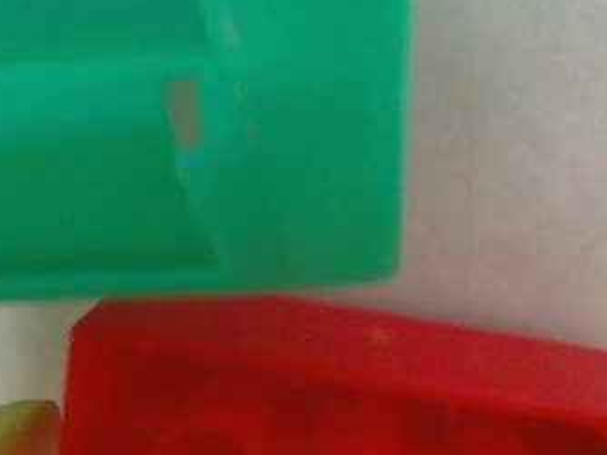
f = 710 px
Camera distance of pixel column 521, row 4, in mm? approx. 85mm
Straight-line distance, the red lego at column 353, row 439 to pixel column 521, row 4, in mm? approx. 55mm
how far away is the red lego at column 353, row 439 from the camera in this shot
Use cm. approx. 7.1cm
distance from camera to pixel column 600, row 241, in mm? approx. 91mm
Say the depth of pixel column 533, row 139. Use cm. approx. 8.9cm
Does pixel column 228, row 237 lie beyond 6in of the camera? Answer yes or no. no
